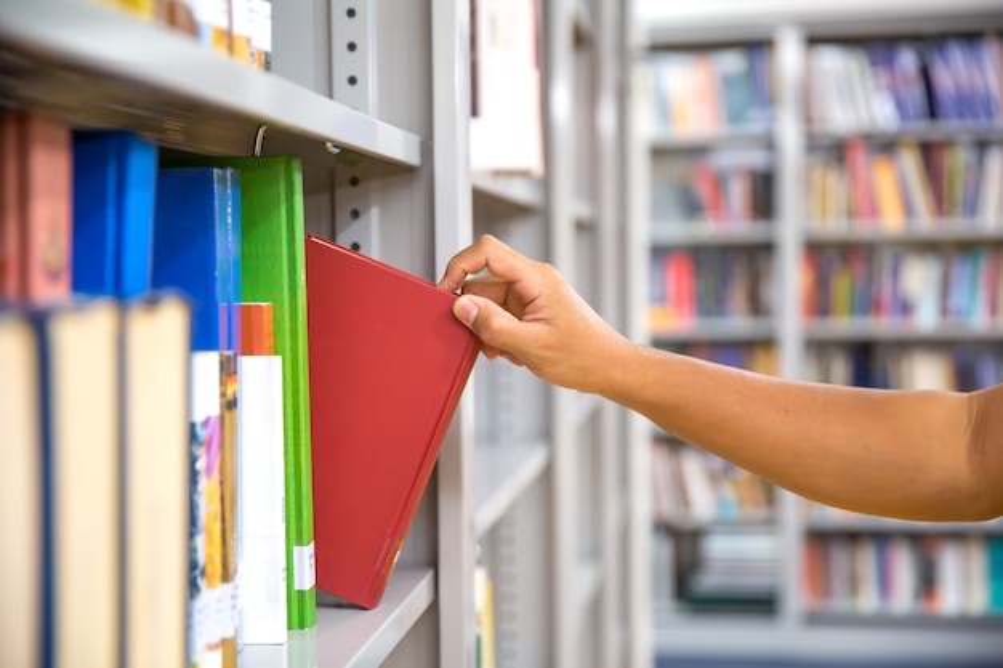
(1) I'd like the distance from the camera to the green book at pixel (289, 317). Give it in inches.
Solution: Somewhere near 50 in.
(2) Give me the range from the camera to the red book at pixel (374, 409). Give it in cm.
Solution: I'd say 136 cm.
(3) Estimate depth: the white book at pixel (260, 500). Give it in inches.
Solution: It's roughly 49 in from the lens.
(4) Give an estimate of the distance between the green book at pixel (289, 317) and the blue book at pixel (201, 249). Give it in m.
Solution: About 0.11 m.
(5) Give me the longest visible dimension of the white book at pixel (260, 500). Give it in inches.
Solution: I'd say 8 in.
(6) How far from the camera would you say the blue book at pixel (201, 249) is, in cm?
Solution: That's 118 cm.
